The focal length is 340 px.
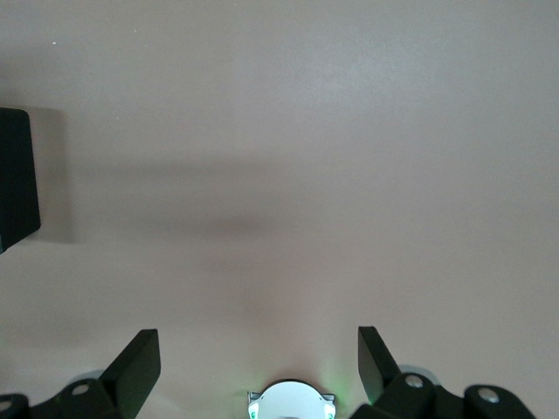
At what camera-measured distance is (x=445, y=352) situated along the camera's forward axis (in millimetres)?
692

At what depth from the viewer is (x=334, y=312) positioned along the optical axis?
67.9 centimetres

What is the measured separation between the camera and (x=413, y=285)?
25.72 inches

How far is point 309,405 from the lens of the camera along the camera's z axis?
2.242ft

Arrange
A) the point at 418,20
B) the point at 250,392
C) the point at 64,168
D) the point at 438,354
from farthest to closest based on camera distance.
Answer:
the point at 250,392 → the point at 438,354 → the point at 64,168 → the point at 418,20

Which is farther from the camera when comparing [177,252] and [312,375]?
[312,375]

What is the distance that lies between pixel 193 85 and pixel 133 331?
52.0cm

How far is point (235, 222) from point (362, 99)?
0.312 meters

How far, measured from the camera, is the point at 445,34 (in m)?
0.530

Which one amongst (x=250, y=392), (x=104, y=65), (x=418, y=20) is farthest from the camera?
(x=250, y=392)

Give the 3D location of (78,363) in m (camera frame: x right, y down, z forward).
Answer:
(-0.455, 0.342, 0.748)

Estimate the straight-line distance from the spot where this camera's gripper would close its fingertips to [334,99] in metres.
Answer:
0.482

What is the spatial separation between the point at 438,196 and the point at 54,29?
28.07 inches

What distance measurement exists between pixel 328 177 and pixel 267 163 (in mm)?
111

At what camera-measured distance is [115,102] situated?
58.3 cm

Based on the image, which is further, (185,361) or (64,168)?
(185,361)

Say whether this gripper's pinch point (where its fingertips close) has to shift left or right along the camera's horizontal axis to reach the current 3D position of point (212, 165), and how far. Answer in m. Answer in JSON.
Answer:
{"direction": "left", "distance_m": 0.113}

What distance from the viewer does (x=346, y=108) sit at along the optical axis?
569 mm

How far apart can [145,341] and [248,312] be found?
56.8 cm

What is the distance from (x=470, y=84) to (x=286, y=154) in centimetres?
32.2

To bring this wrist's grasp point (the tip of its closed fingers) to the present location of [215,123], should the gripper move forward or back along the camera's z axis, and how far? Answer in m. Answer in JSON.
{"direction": "forward", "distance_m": 0.422}

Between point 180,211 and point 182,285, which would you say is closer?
point 180,211

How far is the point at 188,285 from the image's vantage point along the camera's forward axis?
678 mm

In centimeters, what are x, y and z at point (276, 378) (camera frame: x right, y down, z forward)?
(-1.1, 36.5, 73.3)

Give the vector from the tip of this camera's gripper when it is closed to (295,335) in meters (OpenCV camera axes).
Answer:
(0.040, 0.199, 0.535)

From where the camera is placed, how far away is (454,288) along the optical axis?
0.651 metres

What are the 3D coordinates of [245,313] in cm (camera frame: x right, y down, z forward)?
(-7.3, 21.0, 69.0)
